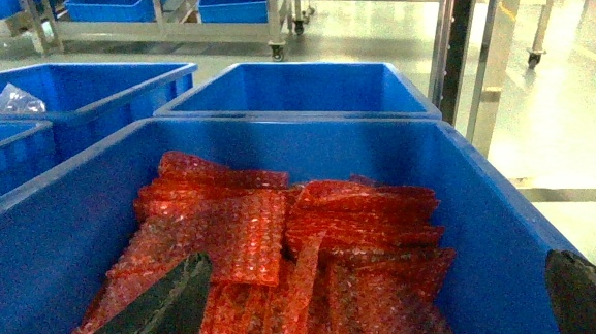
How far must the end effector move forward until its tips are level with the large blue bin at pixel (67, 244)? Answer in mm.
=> Approx. 165mm.
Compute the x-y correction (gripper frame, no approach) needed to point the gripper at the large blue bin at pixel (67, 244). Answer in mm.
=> 217mm left and 131mm down.
